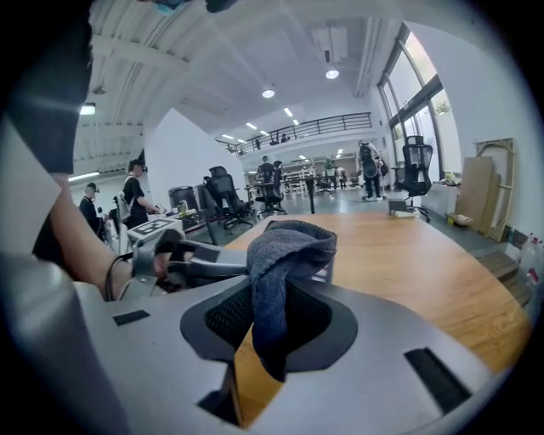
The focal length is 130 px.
Q: Work out how far point (228, 215) is from the camera's viewpoint. Use meters.
A: 2.11 m
Q: Work out how far point (342, 268) is from the camera's viewpoint. Use meters.
A: 0.33 m
Q: Work out how far point (189, 223) is from the camera's viewpoint. Use meters.
A: 1.29 m
Q: Work out how far point (337, 138) is from the camera's viewpoint. Use meters.
A: 4.85 m
Q: Work out how far point (283, 112) is from the camera's viewpoint. Use meters.
A: 5.07 m
